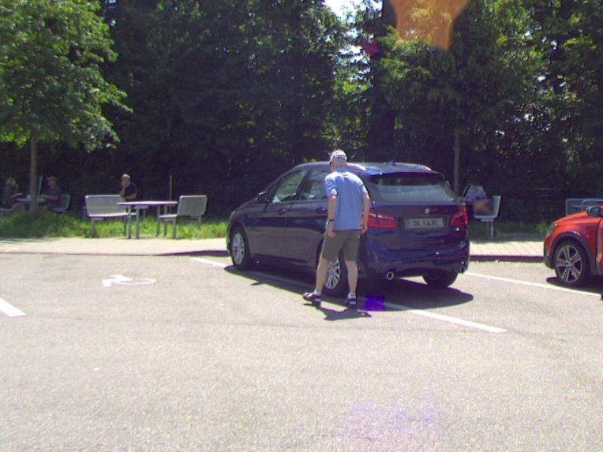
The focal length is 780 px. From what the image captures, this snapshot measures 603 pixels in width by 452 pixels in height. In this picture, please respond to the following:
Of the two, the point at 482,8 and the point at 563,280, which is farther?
the point at 482,8

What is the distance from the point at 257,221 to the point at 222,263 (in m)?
1.59

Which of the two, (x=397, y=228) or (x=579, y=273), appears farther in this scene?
(x=579, y=273)

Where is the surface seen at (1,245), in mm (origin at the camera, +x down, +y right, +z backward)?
(321, -5459, -14996)

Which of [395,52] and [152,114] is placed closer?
[395,52]

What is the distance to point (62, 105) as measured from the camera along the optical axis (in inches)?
719

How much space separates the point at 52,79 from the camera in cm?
1821

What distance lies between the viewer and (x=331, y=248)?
340 inches

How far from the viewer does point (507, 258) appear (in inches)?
498

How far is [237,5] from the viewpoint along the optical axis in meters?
28.3

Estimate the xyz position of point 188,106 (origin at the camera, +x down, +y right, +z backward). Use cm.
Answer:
(-396, -382, -2697)

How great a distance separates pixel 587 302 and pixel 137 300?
5050 millimetres

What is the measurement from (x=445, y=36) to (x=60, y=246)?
9263 mm

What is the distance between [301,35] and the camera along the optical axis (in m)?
25.8

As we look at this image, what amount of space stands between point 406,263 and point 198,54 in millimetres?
19482

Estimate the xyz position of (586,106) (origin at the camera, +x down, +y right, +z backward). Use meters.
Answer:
(-3.64, 9.02, -23.96)

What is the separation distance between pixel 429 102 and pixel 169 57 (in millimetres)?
11537

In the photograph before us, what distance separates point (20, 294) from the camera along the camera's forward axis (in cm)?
943

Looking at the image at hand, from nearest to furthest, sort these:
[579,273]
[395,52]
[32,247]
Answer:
[579,273]
[32,247]
[395,52]

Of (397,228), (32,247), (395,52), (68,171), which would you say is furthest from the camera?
(68,171)

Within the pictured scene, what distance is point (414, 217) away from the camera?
358 inches

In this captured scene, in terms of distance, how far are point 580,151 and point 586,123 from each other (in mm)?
1514

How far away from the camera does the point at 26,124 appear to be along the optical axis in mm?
19115
